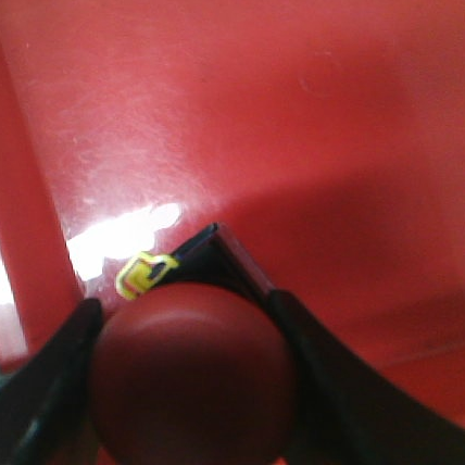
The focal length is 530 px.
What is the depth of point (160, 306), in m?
0.09
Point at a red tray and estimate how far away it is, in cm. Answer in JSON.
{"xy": [272, 107], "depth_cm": 20.2}
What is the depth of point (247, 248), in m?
0.20
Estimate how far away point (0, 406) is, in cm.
7.5
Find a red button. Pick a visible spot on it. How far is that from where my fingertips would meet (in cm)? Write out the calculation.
Where the fingertips would meet: pixel (194, 338), depth ≈ 11.7 cm
Red button: pixel (190, 373), depth ≈ 8.6 cm
Ahead = object depth − fingertip depth = 8.6 − 11.7 = -3.1 cm
Right of the fingertips ≈ -0.1 cm
Down from the fingertips ≈ -0.3 cm
Total distance = √(ahead² + right² + down²) = √((-3.1)² + (-0.1)² + (-0.3)²) = 3.1 cm
